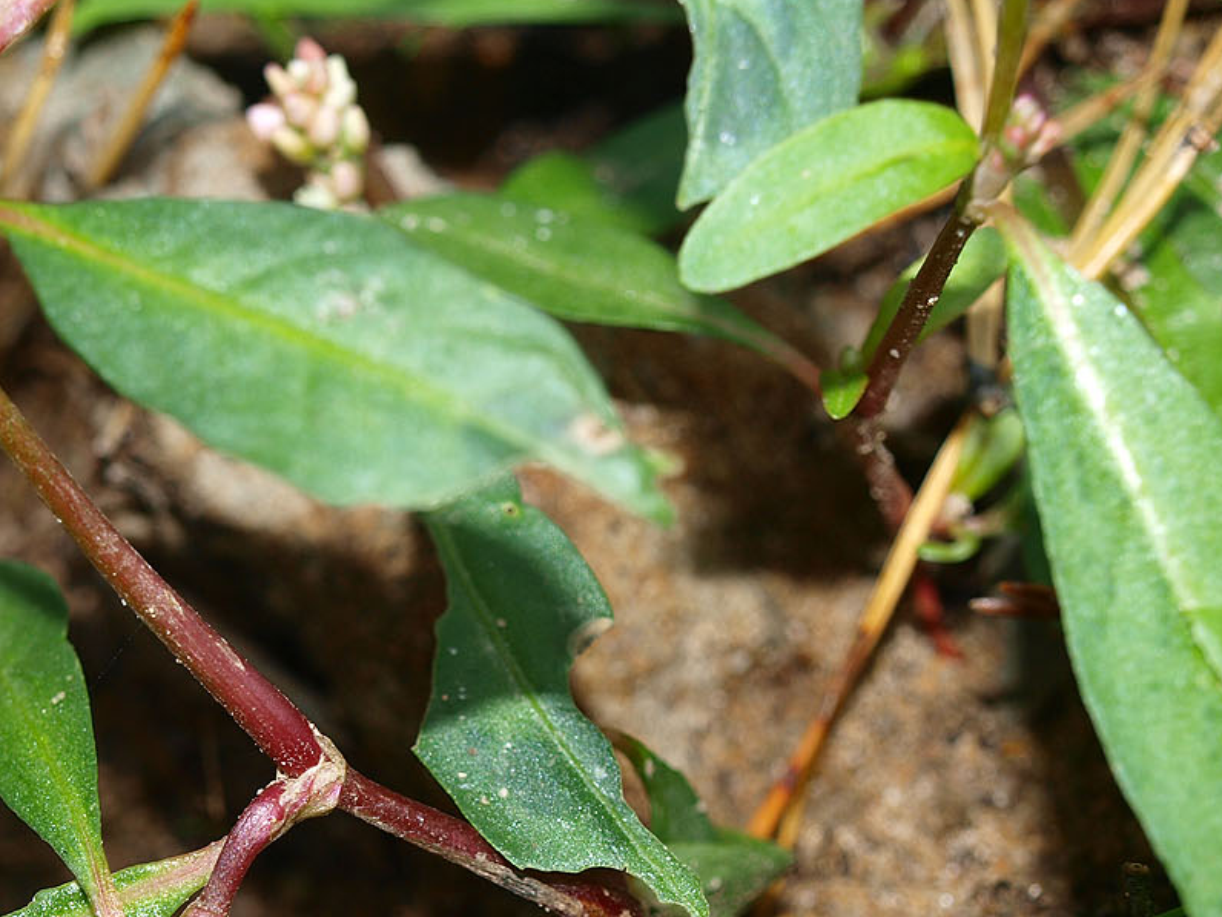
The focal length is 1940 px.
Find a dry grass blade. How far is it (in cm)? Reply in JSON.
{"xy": [863, 644], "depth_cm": 15.2}
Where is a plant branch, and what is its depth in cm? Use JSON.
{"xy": [126, 559], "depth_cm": 11.6}
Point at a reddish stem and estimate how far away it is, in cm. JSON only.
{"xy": [576, 910], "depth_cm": 12.6}
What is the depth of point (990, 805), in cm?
14.9
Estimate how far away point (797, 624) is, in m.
0.16
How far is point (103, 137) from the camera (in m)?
0.18
